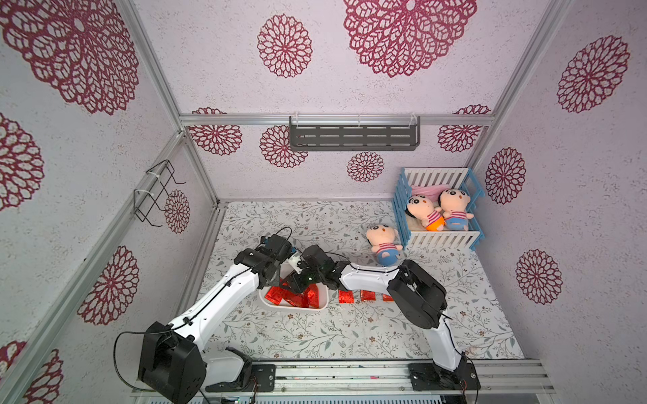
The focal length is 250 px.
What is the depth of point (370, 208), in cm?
121.0
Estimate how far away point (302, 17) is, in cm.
73.1
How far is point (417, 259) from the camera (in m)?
1.029
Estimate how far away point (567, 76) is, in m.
0.696
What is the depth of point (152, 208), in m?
0.774
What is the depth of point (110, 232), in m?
0.645
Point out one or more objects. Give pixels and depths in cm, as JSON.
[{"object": "pink blanket", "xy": [434, 192], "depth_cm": 112.2}, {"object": "plush doll blue pants crib", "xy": [455, 202], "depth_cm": 101.7}, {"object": "blue white toy crib", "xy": [434, 208], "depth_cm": 104.7}, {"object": "plush doll orange pants", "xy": [421, 206], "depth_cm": 102.8}]
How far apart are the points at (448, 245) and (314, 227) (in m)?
0.572
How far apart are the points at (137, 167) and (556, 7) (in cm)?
128.6
